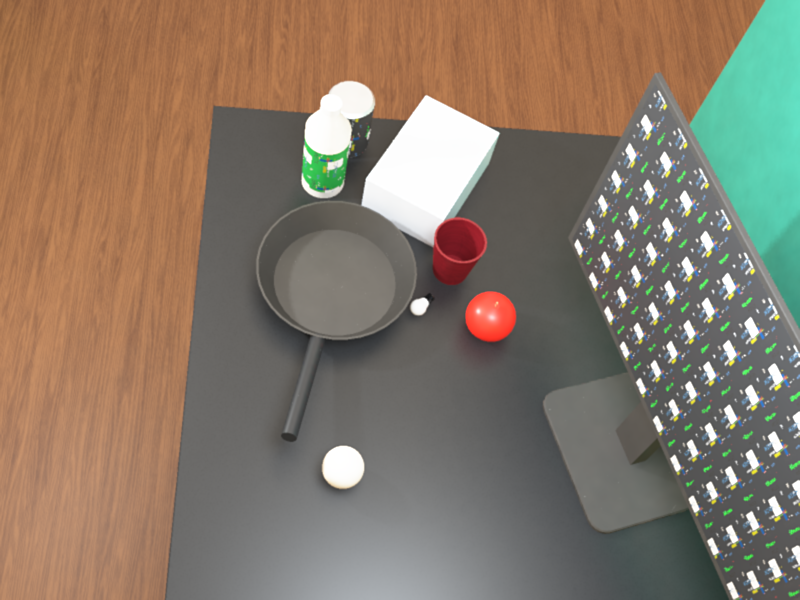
The ball at pixel (x=343, y=467) or the box at pixel (x=429, y=169): which one is nearer the camera?
a) the ball b) the box
a) the ball
Where along the depth axis is the surface at (x=270, y=305), counting from the camera?
a) 7ft b) 5ft
b) 5ft
The pan at pixel (x=333, y=280) closer than 2.6ft to the lens?
a) No b) Yes
a) No
